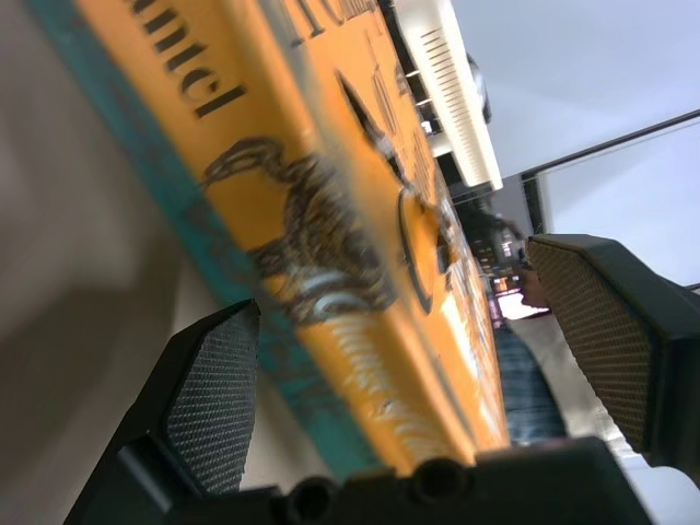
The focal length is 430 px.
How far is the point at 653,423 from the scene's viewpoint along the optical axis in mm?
68

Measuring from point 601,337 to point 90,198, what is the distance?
107mm

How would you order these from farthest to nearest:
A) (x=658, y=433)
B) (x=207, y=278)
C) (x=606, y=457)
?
(x=207, y=278) > (x=658, y=433) > (x=606, y=457)

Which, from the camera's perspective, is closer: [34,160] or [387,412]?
[34,160]

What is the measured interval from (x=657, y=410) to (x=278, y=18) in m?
0.095

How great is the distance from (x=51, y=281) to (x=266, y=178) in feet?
0.153

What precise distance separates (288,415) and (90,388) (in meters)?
0.068

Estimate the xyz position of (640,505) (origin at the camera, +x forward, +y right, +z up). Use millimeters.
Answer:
(43, 29, -24)

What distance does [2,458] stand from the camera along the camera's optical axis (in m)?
0.072

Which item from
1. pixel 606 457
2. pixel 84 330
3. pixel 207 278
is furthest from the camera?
pixel 207 278

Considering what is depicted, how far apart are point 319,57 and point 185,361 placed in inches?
2.79

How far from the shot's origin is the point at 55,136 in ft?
0.284

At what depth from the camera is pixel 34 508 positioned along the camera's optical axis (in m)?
0.075

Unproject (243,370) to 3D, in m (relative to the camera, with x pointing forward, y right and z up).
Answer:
(0.094, -0.023, -0.023)

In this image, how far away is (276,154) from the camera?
0.088 meters

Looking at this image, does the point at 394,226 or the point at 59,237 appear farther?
the point at 394,226

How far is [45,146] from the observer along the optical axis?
84 millimetres

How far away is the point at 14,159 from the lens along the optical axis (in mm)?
79

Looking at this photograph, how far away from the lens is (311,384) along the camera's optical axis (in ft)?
0.429

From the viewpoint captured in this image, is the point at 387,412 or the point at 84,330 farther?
the point at 387,412

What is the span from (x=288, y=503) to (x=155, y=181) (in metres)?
0.081

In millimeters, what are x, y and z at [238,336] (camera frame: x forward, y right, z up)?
(93, -24, -15)

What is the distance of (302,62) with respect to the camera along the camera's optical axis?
3.42 inches
